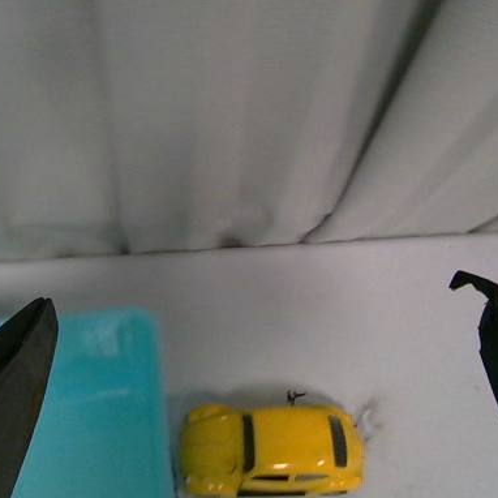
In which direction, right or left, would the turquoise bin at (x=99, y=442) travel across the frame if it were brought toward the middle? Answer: right
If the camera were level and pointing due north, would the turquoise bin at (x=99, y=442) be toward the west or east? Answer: west
